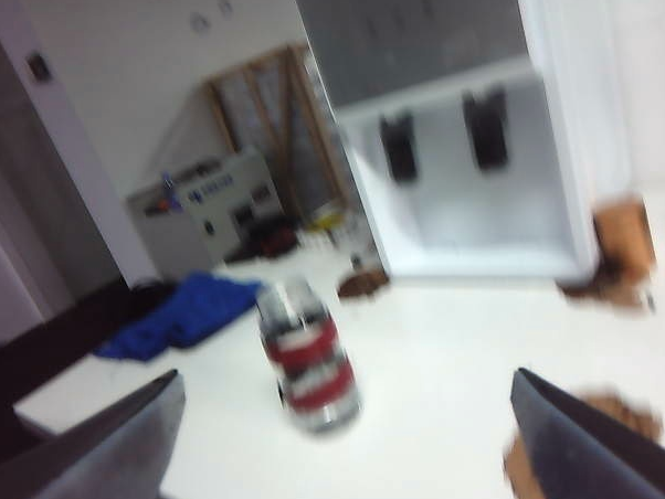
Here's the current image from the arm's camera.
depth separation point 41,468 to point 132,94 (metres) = 1.97
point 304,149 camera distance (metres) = 2.09
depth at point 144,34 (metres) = 2.04
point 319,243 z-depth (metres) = 0.90
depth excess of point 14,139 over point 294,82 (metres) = 1.49
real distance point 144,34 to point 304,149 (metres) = 0.78
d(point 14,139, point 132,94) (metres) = 1.98
